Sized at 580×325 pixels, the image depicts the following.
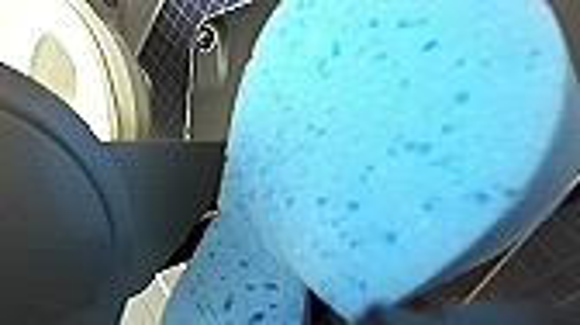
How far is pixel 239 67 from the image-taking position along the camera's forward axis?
55.4 cm

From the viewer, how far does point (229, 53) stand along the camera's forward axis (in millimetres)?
570

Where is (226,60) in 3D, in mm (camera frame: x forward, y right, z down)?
(574, -106, -199)

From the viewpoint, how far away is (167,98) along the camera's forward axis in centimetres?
103.1

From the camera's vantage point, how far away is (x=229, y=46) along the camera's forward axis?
570mm

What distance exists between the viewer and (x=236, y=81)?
55.4 cm

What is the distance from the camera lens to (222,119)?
56.8 cm

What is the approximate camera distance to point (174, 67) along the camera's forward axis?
1009 millimetres

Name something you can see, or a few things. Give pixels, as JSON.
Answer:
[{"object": "toilet", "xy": [60, 60]}, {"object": "bright blue sponge", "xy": [388, 146]}]

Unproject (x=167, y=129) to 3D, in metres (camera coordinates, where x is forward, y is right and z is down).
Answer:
(1.038, -0.394, -0.122)

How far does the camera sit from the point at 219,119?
0.57 metres
